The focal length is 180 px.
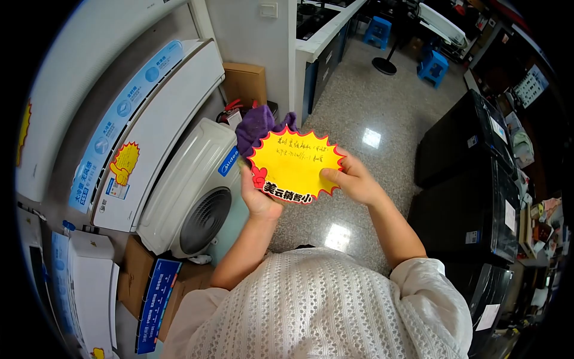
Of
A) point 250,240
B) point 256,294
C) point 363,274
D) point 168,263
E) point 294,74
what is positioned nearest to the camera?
point 256,294

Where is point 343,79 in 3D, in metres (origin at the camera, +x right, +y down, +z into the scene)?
(0.502, -1.137, 1.705)

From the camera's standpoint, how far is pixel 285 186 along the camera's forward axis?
30.1 centimetres

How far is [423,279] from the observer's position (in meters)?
0.189

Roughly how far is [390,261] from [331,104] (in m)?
1.605

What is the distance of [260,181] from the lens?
29.7 cm

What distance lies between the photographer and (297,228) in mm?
1320

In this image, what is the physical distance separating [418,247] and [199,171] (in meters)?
0.886

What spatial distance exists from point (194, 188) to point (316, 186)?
0.693 meters

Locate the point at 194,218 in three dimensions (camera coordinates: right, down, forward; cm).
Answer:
(-51.0, 17.0, 80.8)

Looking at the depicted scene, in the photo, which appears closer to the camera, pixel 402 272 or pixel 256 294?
pixel 256 294

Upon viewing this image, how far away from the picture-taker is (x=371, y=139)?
4.965 ft

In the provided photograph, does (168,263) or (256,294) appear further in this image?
(168,263)

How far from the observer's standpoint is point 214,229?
42.66 inches

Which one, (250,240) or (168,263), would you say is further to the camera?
(168,263)

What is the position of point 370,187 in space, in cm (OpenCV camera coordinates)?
(11.2, 0.4, 26.4)

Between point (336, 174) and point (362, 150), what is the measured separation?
134.7 centimetres

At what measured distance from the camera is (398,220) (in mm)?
282

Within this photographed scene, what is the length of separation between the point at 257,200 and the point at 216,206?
770 millimetres

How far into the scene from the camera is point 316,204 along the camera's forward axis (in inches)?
53.31

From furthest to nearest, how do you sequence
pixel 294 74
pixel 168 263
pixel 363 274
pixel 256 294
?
pixel 294 74 > pixel 168 263 > pixel 363 274 > pixel 256 294

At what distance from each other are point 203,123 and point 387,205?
0.928 metres

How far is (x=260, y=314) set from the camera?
0.601 feet
